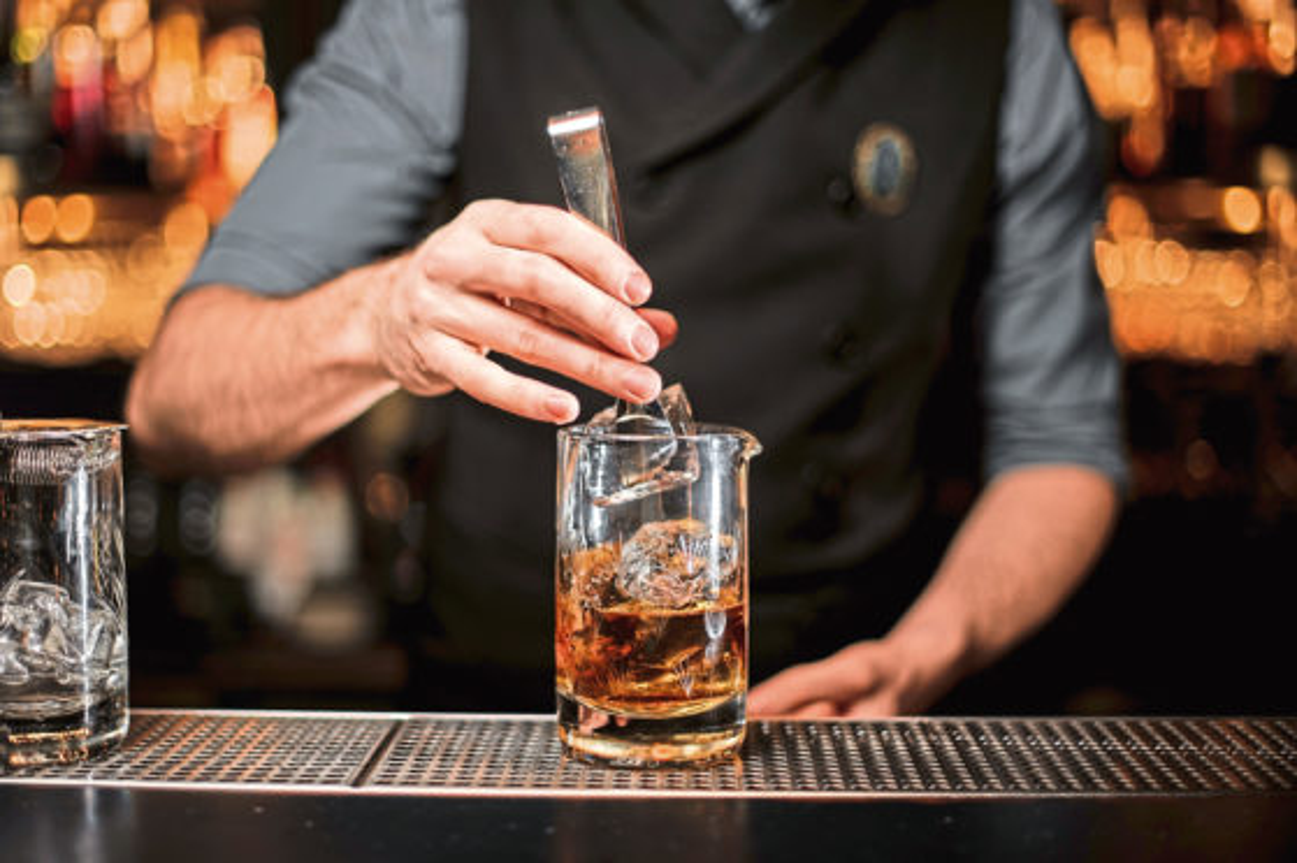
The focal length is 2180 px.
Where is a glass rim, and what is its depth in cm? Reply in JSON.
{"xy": [634, 437], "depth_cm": 99.8}
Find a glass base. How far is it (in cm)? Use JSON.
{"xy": [650, 736], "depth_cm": 102.6}
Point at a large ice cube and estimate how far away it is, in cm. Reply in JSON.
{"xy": [676, 564], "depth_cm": 100.8}
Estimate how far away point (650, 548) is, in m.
1.005
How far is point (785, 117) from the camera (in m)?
1.538
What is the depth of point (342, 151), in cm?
153.3
